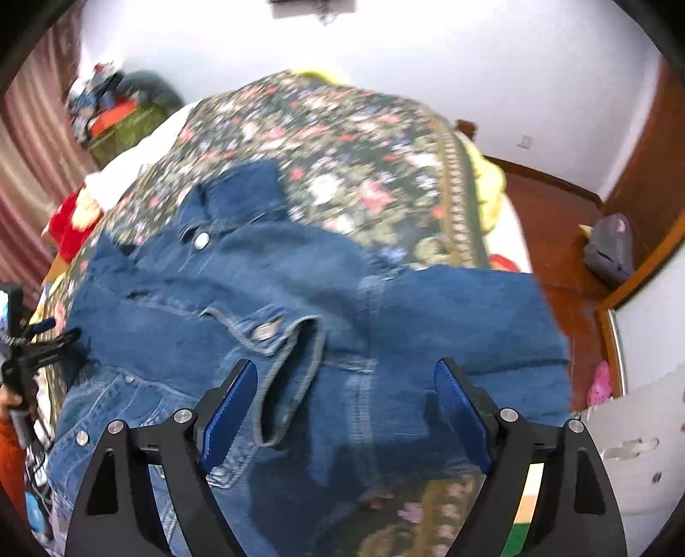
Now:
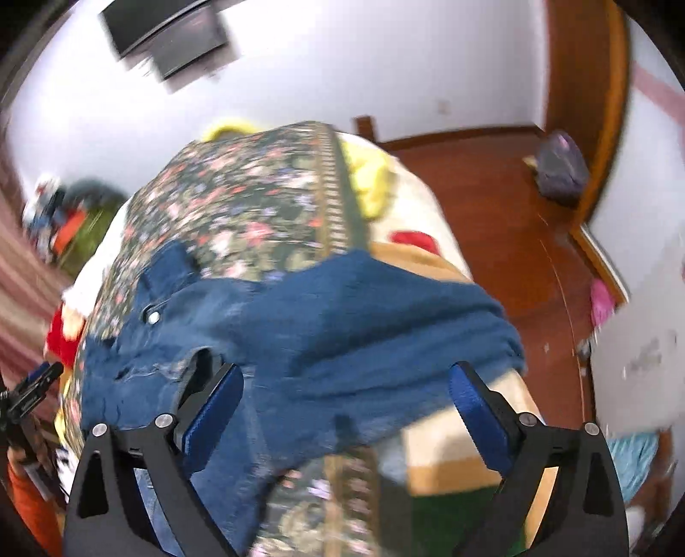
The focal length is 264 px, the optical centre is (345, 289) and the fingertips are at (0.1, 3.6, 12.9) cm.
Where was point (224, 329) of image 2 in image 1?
[330, 297]
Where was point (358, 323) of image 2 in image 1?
[515, 350]
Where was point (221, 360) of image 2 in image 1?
[326, 338]
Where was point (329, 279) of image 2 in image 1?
[502, 293]
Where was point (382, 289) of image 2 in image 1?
[537, 323]
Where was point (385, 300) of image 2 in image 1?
[538, 333]
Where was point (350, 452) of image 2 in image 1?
[456, 478]
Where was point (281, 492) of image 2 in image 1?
[364, 514]
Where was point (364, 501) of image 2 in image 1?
[451, 526]
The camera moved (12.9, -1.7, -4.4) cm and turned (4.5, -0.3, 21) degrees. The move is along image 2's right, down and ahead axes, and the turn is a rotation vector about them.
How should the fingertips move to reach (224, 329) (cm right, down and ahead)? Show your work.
Match in image 1: (330, 297)
Lens distortion: too large to triangulate
Estimated depth ≈ 25.3 cm
Right of the camera ≈ -12.6 cm
Down from the camera ≈ 4.2 cm
Offset = (right, down, depth) - fingertips = (-12.6, 4.2, 25.3) - (0.1, 3.6, 12.9) = (-12.7, 0.6, 12.4) cm
Between the fingers? no
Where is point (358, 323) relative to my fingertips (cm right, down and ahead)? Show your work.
Match in image 1: (515, 350)
Lens distortion: too large to triangulate
Estimated depth ≈ 21.4 cm
Right of the camera = (x - centre x) × depth / focal length = (358 - 345) × 21.4 / 264 = 1.1 cm
Down from the camera = (y - centre y) × depth / focal length = (323 - 289) × 21.4 / 264 = 2.8 cm
Offset = (right, down, depth) - fingertips = (1.1, 2.8, 21.4) - (0.1, 3.6, 12.9) = (1.0, -0.8, 8.5) cm
Between the fingers? no
